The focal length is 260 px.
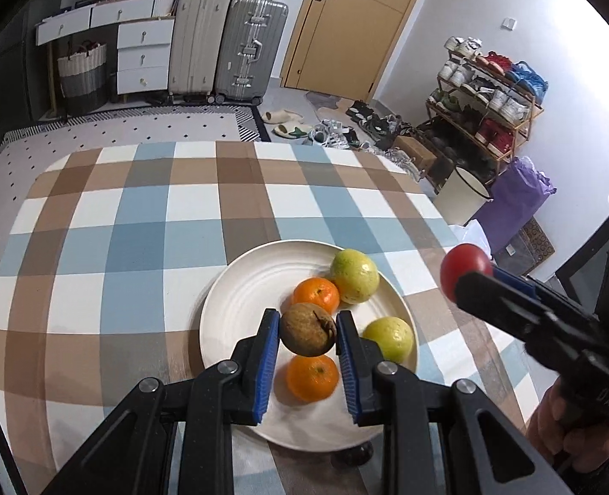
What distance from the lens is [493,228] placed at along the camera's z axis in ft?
3.733

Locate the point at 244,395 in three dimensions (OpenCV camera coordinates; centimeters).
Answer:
(-1.9, 4.6, 7.1)

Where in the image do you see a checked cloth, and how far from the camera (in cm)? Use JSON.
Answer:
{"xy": [144, 247], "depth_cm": 23.8}

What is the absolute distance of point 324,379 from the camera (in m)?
0.176

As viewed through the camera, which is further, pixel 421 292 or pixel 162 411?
pixel 421 292

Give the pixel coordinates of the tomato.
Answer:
[464, 267]

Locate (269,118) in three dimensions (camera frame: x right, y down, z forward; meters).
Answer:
(-0.207, -0.750, 1.398)

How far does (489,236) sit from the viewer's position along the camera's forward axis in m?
1.174

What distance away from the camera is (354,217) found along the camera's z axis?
363 mm

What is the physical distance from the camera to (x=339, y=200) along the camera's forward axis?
37.9 cm

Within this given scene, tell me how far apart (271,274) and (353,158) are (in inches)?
12.80

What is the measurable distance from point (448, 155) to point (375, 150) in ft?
1.489

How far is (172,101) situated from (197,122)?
33.1 centimetres

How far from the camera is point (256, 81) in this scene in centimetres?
139.4

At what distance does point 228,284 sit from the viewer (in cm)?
22.0

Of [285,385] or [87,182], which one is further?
[87,182]

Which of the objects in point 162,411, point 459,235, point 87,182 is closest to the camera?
point 162,411

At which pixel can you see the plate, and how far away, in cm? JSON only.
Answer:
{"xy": [238, 306], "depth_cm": 22.3}

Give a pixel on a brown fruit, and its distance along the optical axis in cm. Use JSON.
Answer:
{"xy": [308, 330], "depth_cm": 11.4}

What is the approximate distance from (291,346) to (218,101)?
1.707m

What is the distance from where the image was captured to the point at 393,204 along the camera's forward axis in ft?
1.371
